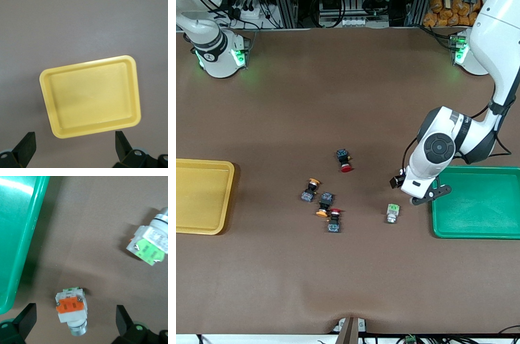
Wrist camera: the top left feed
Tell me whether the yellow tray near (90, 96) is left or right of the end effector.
right
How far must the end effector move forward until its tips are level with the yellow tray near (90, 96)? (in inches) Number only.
13
